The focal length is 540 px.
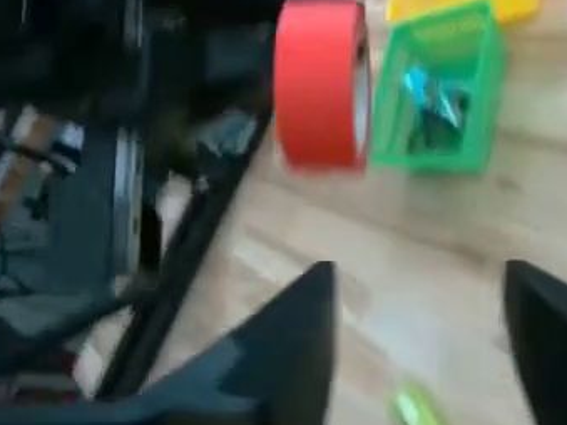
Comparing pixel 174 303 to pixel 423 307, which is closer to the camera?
pixel 423 307

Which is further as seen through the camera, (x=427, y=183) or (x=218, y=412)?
(x=427, y=183)

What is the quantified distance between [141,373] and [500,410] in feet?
1.603

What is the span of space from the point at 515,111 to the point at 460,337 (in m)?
0.203

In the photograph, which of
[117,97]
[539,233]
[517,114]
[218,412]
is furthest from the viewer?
[517,114]

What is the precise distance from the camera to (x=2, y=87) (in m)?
0.196

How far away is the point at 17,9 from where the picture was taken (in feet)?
0.587

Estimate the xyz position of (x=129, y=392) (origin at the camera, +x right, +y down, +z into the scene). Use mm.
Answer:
(-188, 225, 730)

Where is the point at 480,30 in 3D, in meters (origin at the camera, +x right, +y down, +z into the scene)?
(0.184, -0.170, 0.481)

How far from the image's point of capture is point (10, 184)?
1.583 metres

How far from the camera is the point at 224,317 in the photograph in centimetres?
65.9

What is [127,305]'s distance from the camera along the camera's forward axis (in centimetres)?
69.6

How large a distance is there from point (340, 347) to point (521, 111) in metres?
0.273

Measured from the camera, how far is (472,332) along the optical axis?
41.7 cm

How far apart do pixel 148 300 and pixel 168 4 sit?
1.923 ft

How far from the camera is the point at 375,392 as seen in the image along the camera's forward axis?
46.7cm

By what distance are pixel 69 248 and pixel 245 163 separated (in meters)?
0.568

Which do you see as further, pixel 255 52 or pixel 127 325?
pixel 127 325

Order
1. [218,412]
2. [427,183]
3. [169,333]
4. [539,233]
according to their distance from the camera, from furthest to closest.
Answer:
[169,333], [427,183], [539,233], [218,412]

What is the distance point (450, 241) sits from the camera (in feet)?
1.512

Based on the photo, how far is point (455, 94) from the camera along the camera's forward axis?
0.498 m

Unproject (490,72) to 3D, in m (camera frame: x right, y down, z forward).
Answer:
(0.180, -0.122, 0.447)

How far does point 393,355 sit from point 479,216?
141 millimetres
